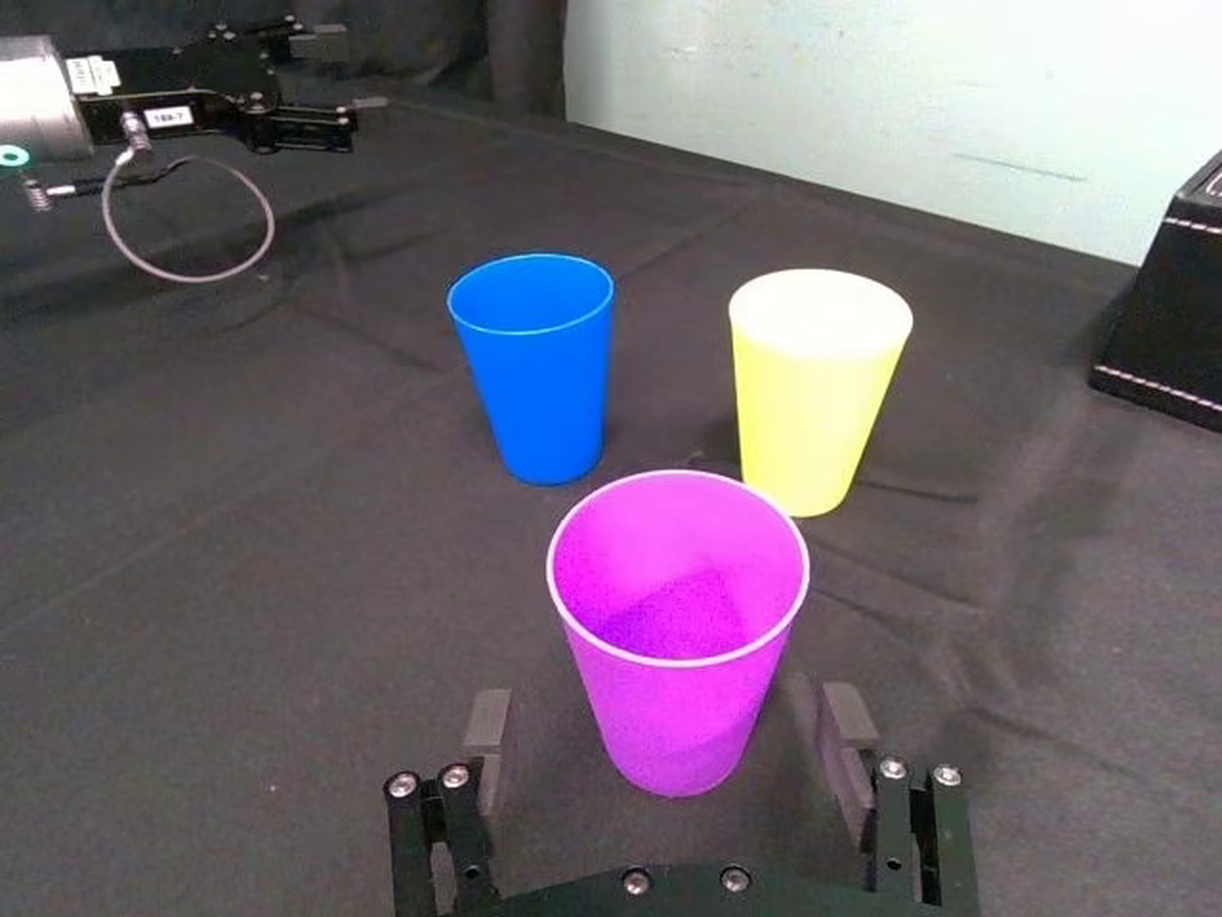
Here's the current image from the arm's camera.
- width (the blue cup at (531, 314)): 2 inches
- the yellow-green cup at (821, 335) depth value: 12 inches
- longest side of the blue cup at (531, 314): 4 inches
